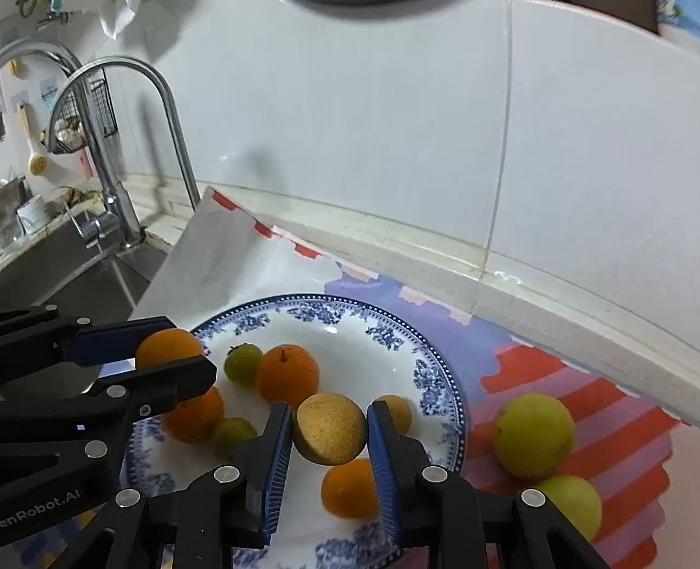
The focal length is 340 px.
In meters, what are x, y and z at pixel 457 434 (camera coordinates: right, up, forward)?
(0.063, -0.085, 0.173)

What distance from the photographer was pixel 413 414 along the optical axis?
0.626 ft

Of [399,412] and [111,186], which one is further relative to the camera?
[111,186]

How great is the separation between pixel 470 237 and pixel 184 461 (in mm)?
251

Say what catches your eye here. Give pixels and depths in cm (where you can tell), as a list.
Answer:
- tan speckled round fruit [331,428]: 10.3 cm
- blue-patterned white plate [438,377]: 20.7 cm
- colourful mat [612,420]

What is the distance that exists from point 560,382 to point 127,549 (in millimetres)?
257

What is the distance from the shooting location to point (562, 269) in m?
0.204

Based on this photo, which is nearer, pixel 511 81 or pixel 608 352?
pixel 511 81

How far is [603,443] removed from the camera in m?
0.162

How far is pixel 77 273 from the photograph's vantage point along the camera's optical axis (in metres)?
0.414

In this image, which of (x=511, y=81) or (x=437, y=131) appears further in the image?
(x=437, y=131)

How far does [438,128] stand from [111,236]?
48.3 cm

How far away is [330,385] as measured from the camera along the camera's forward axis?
0.216 metres

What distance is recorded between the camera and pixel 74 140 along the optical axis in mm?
429

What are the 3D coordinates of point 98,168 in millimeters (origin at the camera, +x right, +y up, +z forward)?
(-360, 183, 366)

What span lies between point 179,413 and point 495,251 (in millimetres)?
240

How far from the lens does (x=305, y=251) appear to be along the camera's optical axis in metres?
0.308

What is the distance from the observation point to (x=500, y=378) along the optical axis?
216 mm
